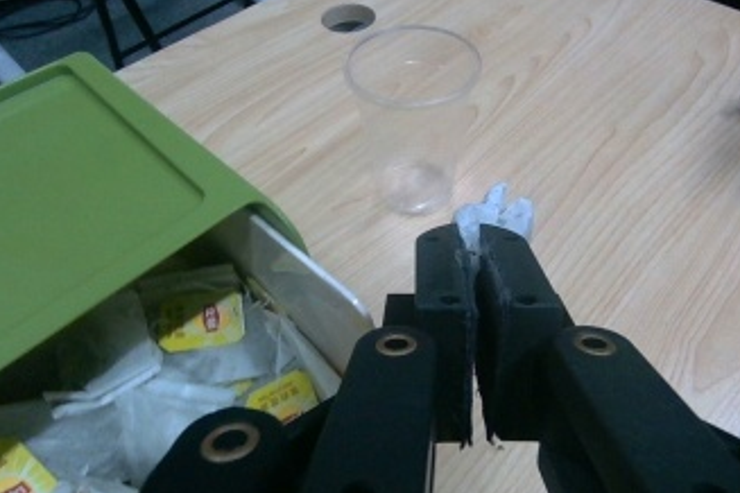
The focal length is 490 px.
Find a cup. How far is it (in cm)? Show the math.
Location: (412, 68)
Edges: (383, 199), (423, 25)
Apparent size = sqrt((423 - 383)^2 + (199 - 25)^2) = 179 px
True size: about 10.2 cm
Depth = focal length * true size / apparent size = 490 * 10.2 / 179 = 27.9 cm
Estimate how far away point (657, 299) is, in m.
0.276
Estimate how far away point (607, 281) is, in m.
0.284
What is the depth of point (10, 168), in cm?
16.7
